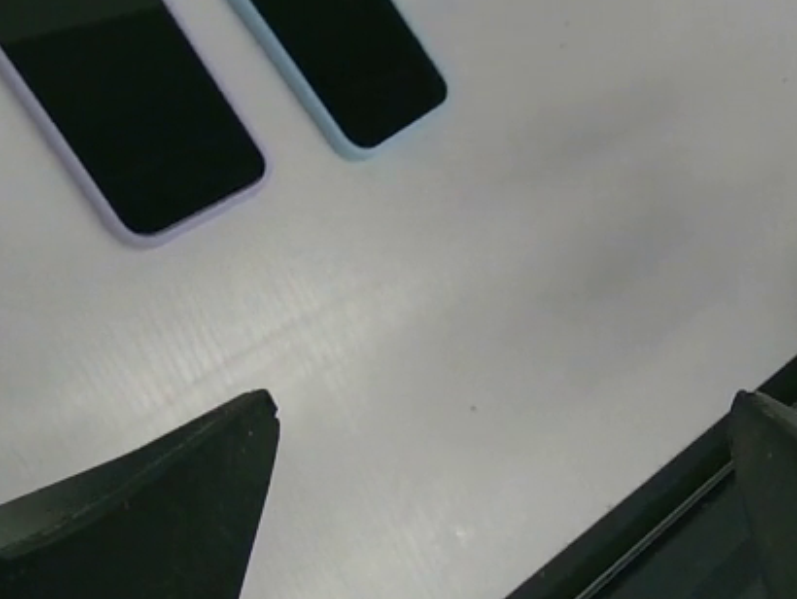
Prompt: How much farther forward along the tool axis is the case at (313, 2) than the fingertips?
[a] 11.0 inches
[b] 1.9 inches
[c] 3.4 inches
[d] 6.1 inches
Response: a

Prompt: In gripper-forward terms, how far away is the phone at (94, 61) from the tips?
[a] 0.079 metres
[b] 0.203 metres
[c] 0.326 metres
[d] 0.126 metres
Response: b

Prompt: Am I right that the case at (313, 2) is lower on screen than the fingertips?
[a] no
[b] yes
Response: a

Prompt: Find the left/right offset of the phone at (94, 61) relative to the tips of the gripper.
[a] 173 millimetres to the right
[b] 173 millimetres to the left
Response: b

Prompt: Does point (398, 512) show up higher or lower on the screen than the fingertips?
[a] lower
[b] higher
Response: a

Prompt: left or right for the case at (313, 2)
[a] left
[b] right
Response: a

